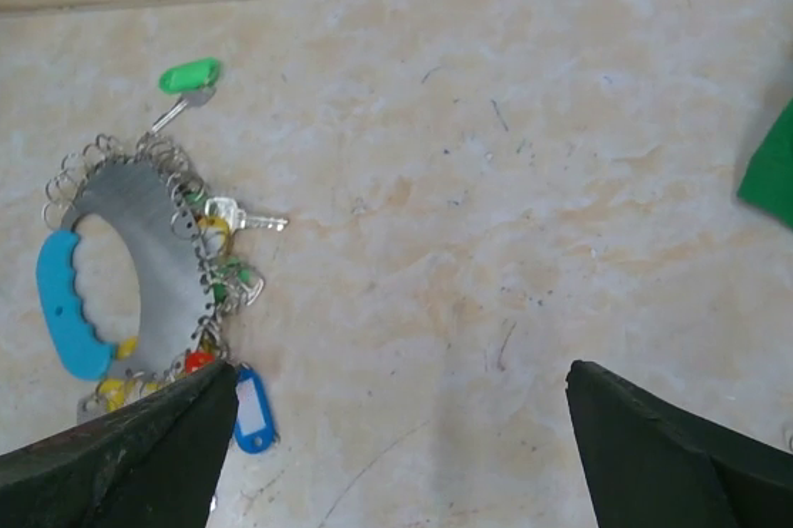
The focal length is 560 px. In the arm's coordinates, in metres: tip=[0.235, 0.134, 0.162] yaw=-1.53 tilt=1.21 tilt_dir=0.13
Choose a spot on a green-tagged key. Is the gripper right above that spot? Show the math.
Green-tagged key: pixel (194, 76)
Going straight down, the gripper lands at: (475, 426)
Error right in the image ≈ -0.188 m
Error up in the image ≈ 0.243 m
Image right, in the arm's axes = (cos(yaw), sin(yaw)) = (cos(-1.53), sin(-1.53)) = (0.041, -0.999)
Image up, in the arm's axes = (-sin(yaw), cos(yaw)) = (0.999, 0.041)
Move = error right × image right + error up × image up = -0.188 × (0.041, -0.999) + 0.243 × (0.999, 0.041) = (0.235, 0.198) m
Goal = tip + move = (0.235, 0.134) + (0.235, 0.198) = (0.470, 0.332) m
Distance to move = √(0.235² + 0.198²) = 0.307 m
Lined up (within 0.02 m)? 0.307 ≥ 0.02, so no
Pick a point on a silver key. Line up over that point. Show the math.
Silver key: pixel (225, 208)
Going straight down, the gripper lands at: (475, 426)
Error right in the image ≈ -0.154 m
Error up in the image ≈ 0.137 m
Image right, in the arm's axes = (cos(yaw), sin(yaw)) = (cos(-1.53), sin(-1.53)) = (0.041, -0.999)
Image up, in the arm's axes = (-sin(yaw), cos(yaw)) = (0.999, 0.041)
Move = error right × image right + error up × image up = -0.154 × (0.041, -0.999) + 0.137 × (0.999, 0.041) = (0.131, 0.159) m
Goal = tip + move = (0.235, 0.134) + (0.131, 0.159) = (0.366, 0.293) m
Distance to move = √(0.131² + 0.159²) = 0.206 m
Already lined up (within 0.02 m)? 0.206 ≥ 0.02, so no
